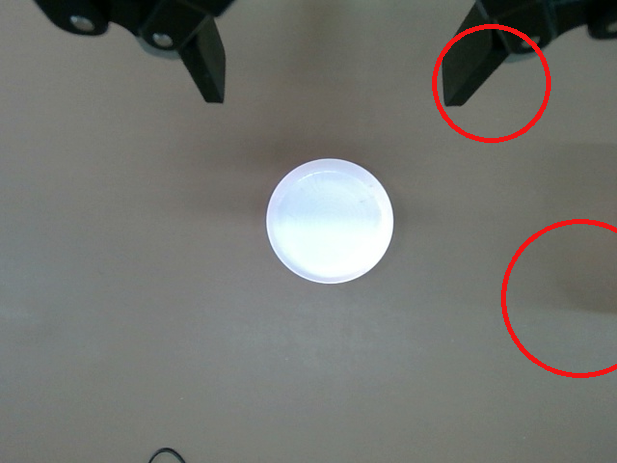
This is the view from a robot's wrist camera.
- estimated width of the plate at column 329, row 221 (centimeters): 18.6
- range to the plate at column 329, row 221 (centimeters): 55.3
